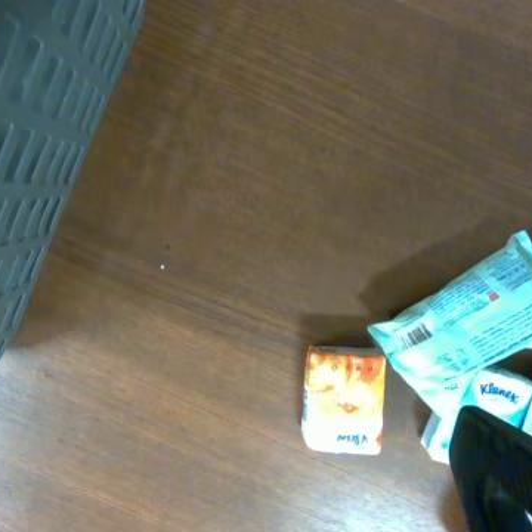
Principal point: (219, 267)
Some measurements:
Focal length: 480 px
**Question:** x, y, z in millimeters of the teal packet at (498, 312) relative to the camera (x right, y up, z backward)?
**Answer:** (185, -30, -317)

